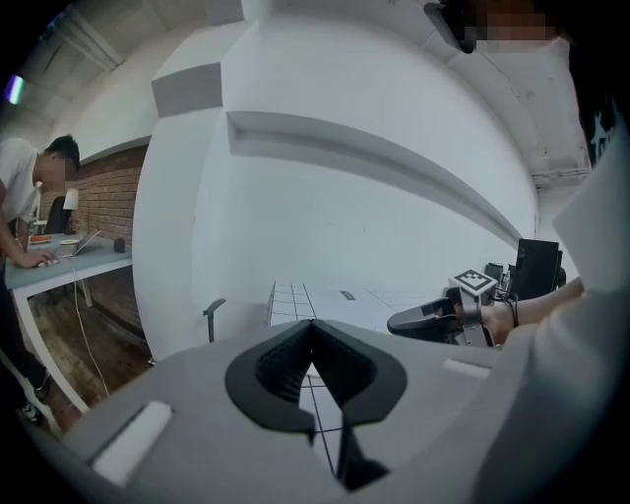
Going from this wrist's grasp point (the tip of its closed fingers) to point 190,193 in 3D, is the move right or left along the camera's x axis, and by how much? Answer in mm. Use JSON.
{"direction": "left", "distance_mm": 456}

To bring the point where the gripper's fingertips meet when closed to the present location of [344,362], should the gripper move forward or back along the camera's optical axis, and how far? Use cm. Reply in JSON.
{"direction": "back", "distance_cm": 3.9}

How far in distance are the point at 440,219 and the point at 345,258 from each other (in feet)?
2.430

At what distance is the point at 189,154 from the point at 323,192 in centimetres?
59.6

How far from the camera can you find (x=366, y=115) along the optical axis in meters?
0.511

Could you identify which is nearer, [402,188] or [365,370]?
[365,370]

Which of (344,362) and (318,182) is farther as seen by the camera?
(318,182)

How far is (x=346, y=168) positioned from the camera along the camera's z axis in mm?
691

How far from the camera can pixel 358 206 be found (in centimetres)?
72.4

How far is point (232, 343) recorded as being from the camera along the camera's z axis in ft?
0.227

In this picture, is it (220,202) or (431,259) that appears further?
(431,259)

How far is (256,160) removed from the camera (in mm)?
623

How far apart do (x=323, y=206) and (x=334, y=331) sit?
667 mm

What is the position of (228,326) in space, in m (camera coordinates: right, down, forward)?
(-0.476, 0.425, 0.706)

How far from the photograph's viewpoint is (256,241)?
67.5 centimetres

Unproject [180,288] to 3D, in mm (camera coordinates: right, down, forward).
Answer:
(-518, 151, 450)

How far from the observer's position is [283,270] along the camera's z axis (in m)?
0.710

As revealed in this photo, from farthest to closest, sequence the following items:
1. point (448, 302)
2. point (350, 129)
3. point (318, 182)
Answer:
point (318, 182) > point (350, 129) > point (448, 302)

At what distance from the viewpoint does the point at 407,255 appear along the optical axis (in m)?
0.804

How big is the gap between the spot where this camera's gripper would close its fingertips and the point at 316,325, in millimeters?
15

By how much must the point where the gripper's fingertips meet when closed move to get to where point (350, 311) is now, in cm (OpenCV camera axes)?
(10.6, 14.1, 33.2)

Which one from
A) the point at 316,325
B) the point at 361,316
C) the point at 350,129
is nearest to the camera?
the point at 316,325

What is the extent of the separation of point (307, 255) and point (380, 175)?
58.2 cm

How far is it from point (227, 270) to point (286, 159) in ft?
2.003

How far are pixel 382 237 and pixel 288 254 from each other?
0.504 metres

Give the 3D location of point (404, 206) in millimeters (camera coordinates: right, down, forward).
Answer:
(514, -253, 762)

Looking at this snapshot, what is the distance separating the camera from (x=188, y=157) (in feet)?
1.327
